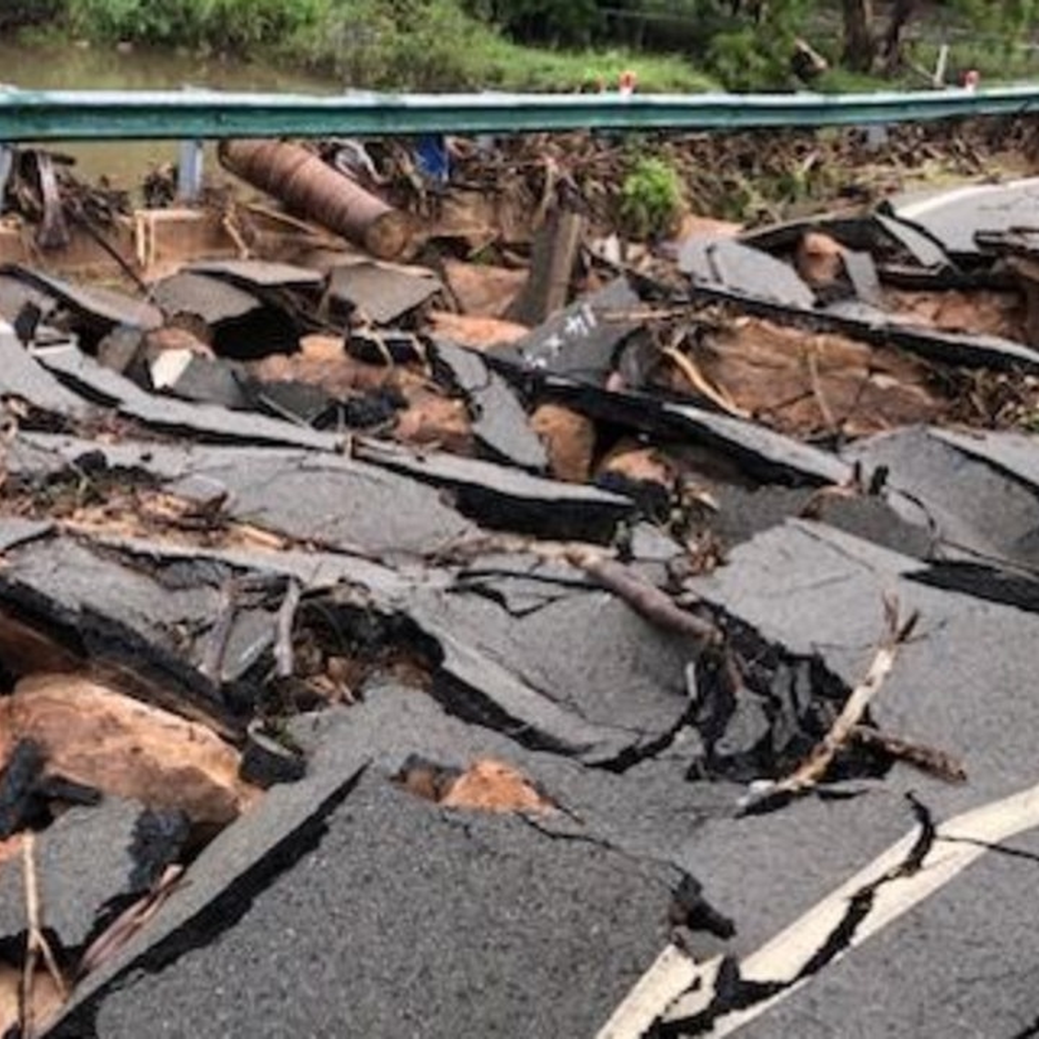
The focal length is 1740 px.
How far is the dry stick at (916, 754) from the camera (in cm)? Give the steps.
Edge pixels: (854, 731), (968, 776)
Actual size ≈ 32.9 cm
Size in the image = √((968 − 854)² + (776 − 731)²) = 123 px
Distance = focal length × actual size ÷ size in the image = 1740 × 32.9 ÷ 123 = 465.4 cm
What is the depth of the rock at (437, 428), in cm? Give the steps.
Edge pixels: (393, 425), (474, 440)
Actual size ≈ 35.3 cm
Size in the image = √((474 − 393)² + (440 − 425)²) = 82 px
Distance = focal length × actual size ÷ size in the image = 1740 × 35.3 ÷ 82 = 749.0 cm
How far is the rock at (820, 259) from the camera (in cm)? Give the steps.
Edge pixels: (817, 231), (817, 289)
Actual size ≈ 34.5 cm
Size in the image = 289 − 231 = 58 px
Distance = focal length × actual size ÷ size in the image = 1740 × 34.5 ÷ 58 = 1035.0 cm
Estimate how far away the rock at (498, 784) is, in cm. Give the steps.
Edge pixels: (439, 801), (557, 813)
Actual size ≈ 28.2 cm
Size in the image = √((557 − 439)² + (813 − 801)²) = 119 px
Distance = focal length × actual size ÷ size in the image = 1740 × 28.2 ÷ 119 = 412.3 cm
